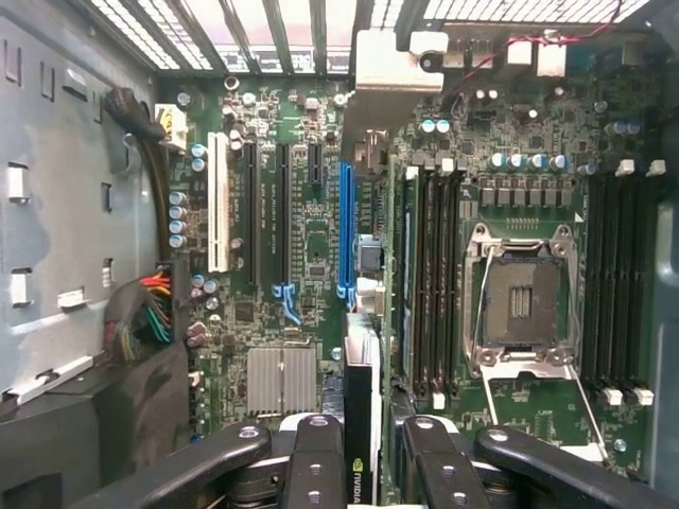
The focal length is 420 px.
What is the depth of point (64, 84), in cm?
17.7
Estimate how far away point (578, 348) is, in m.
0.28
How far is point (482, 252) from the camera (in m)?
0.27
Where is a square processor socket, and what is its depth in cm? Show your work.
Pixel: (522, 296)
Edges: (522, 347), (526, 258)
Size in the image = sqrt((526 - 522)^2 + (347 - 258)^2) = 89 px
Real size ≈ 5.9 cm
Depth = focal length * real size / size in the image = 420 * 5.9 / 89 = 27.8 cm
